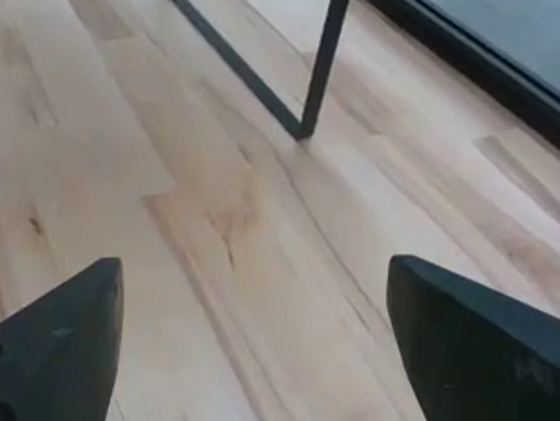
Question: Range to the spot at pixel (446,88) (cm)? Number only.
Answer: 40

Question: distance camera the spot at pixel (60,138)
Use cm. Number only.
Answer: 31

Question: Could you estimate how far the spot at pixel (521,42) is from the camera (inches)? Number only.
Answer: 89

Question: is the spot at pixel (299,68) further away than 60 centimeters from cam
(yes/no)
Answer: no

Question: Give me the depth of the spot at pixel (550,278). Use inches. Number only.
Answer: 12

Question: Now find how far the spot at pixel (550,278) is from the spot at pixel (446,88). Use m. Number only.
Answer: 0.16

